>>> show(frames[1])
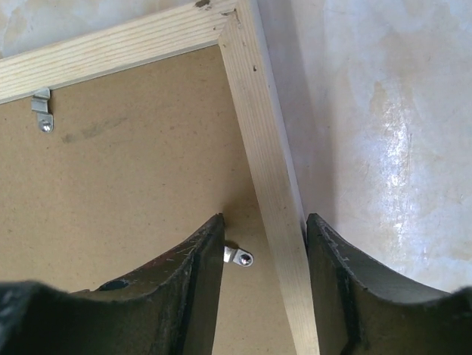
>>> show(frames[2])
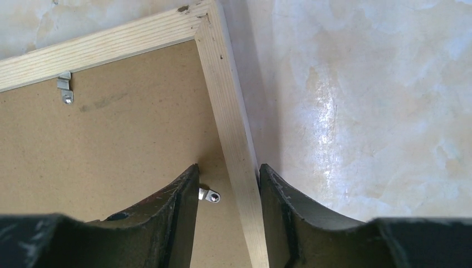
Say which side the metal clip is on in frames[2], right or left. left
